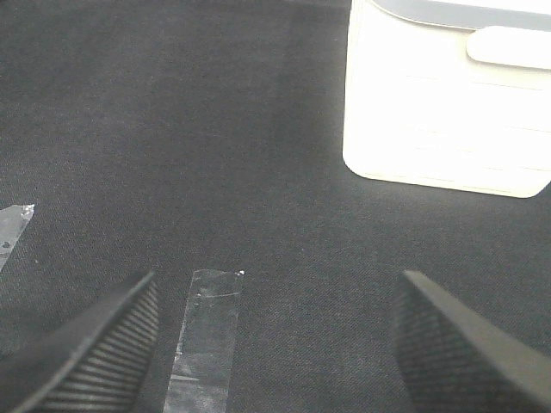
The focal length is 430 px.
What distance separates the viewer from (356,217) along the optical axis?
17.10 inches

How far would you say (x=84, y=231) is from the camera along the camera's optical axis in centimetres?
41.1

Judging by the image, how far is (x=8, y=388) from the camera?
6.5 centimetres

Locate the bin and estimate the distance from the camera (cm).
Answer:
(447,103), 35.9 cm

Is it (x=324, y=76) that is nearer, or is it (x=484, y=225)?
(x=484, y=225)

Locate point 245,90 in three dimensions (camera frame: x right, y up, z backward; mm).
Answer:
(-38, 129, -552)

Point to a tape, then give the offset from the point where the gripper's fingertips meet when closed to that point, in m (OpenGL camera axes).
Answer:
(207, 335), offset (-0.056, -0.086, -0.234)

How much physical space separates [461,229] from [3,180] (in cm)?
46.6

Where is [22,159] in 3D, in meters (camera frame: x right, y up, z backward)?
(-0.270, 0.034, -0.465)

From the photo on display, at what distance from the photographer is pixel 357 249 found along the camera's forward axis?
0.410 m

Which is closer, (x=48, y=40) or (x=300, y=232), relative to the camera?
(x=300, y=232)

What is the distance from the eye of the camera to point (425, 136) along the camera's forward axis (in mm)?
394

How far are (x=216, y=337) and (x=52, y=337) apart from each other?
287 millimetres

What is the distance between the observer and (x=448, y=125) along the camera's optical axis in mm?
379

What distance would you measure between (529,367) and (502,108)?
0.330 metres

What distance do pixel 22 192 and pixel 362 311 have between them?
1.152ft

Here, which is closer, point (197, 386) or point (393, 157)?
point (197, 386)

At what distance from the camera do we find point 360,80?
14.87 inches

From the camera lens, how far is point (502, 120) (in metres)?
0.365
